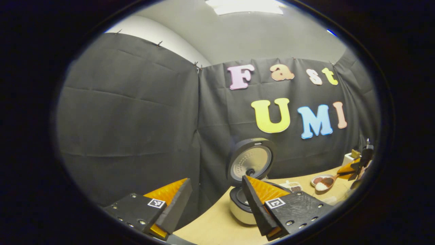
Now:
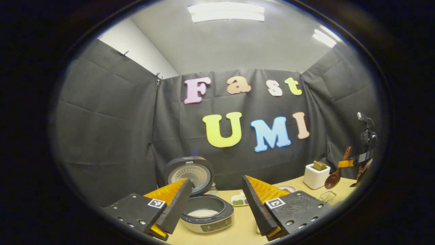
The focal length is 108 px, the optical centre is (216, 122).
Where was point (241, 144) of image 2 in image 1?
[289, 130]
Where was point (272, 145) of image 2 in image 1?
[316, 133]
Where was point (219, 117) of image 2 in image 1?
[268, 102]
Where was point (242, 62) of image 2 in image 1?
[275, 51]
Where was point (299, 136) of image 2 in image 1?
[339, 125]
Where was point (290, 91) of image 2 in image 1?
[328, 81]
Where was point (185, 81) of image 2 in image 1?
[228, 68]
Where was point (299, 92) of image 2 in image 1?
[336, 82]
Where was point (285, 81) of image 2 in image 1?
[322, 70]
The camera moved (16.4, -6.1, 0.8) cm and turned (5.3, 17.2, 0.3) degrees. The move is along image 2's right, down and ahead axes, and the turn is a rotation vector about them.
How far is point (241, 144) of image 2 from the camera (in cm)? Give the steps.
In image 1: (289, 130)
Lens distortion: too large to triangulate
Depth by eye ≈ 93.3 cm
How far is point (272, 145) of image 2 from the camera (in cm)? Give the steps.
In image 1: (316, 133)
Lens distortion: too large to triangulate
Depth by eye ≈ 87.9 cm
